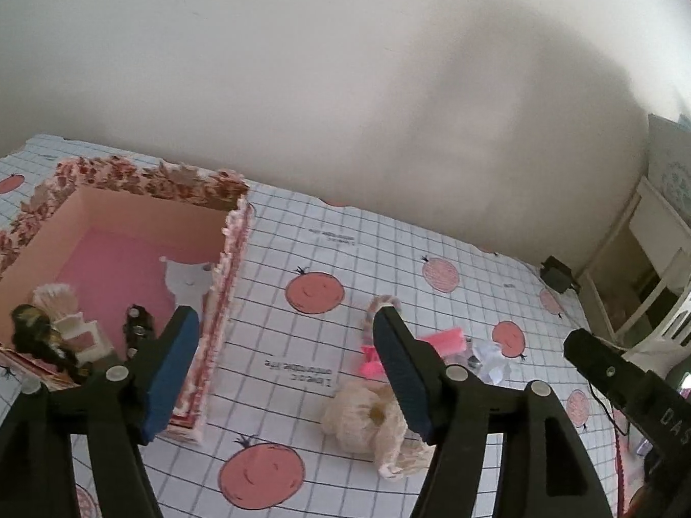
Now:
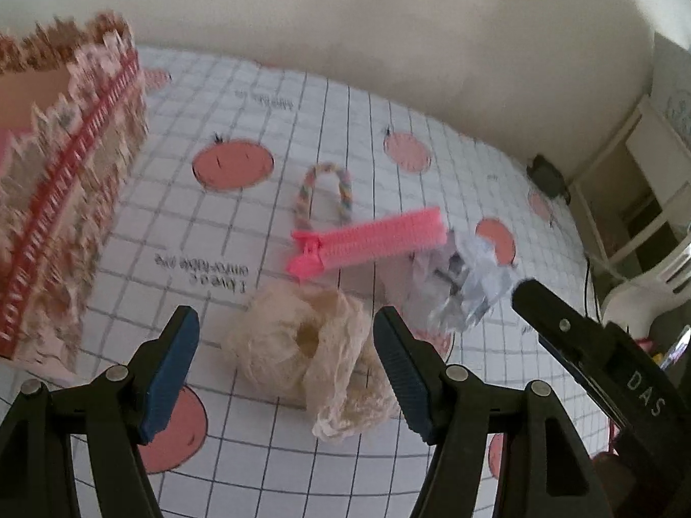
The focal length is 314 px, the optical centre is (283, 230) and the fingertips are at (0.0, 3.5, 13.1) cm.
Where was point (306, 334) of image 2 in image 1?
[375, 412]
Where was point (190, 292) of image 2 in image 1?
[292, 386]
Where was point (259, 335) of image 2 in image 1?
[348, 413]
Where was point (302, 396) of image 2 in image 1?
[372, 449]
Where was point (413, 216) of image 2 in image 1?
[444, 333]
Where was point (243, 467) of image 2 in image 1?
[327, 502]
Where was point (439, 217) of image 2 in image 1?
[463, 330]
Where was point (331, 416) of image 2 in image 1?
[391, 461]
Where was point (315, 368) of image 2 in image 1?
[383, 430]
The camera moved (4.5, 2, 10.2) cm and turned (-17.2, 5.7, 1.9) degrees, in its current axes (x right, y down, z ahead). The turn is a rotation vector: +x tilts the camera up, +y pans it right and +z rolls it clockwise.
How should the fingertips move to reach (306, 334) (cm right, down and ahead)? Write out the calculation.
In image 1: (375, 412)
Lens distortion: too large to triangulate
Estimated depth ~ 16.3 cm
Right of the camera ~ 1.2 cm
Down from the camera ~ 5.7 cm
From the fingertips = (right, down, depth) - fingertips = (1.2, 5.7, 16.3) - (0.0, 3.5, 13.1) = (1.2, 2.2, 3.2) cm
Between the fingers? no
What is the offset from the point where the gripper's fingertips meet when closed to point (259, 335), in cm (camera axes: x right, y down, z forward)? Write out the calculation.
In image 1: (348, 413)
Lens distortion: too large to triangulate
Estimated depth ~ 16.1 cm
Right of the camera ~ -1.3 cm
Down from the camera ~ 5.7 cm
From the fingertips = (right, down, depth) - fingertips = (-1.3, 5.7, 16.1) - (0.0, 3.5, 13.1) = (-1.3, 2.2, 3.0) cm
Between the fingers? no
